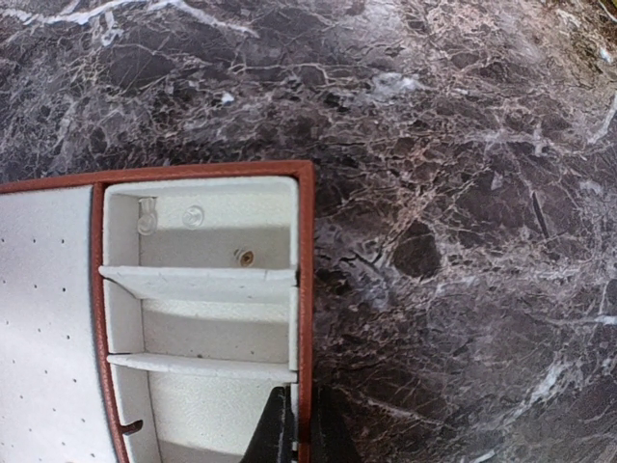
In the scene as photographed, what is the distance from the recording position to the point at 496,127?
0.096 meters

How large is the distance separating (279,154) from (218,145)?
0.79 inches

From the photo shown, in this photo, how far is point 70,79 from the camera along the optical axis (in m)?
0.106

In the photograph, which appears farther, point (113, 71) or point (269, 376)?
point (113, 71)

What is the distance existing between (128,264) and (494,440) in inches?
5.66

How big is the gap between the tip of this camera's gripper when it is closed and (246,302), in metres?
0.035

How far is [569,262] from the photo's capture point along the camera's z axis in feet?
0.306

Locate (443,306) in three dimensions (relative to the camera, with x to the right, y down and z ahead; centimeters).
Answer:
(4.6, 2.3, 9.6)

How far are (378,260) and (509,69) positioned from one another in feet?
0.289

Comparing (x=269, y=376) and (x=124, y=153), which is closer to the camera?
(x=269, y=376)

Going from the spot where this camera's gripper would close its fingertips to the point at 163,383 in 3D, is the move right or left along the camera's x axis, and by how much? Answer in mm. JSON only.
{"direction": "left", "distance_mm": 46}

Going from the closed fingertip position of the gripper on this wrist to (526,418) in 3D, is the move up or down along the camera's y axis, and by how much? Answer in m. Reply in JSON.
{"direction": "down", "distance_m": 0.020}

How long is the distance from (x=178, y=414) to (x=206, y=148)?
0.297ft

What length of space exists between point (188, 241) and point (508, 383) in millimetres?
121

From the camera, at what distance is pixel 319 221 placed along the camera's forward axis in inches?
3.90

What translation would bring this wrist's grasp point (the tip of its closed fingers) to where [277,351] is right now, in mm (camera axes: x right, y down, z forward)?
(-7, -16, 3)

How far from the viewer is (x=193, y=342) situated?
0.097 m

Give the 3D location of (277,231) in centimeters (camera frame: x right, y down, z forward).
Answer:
(-0.7, 0.0, 9.7)

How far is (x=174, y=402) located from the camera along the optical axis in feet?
0.318

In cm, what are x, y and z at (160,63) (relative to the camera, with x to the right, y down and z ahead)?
(-5.1, -6.2, 10.4)

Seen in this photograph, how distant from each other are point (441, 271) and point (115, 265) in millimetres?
98

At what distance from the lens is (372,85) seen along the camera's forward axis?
9.9 centimetres

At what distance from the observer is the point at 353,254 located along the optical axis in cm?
9.8

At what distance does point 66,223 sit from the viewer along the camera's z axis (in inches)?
3.18
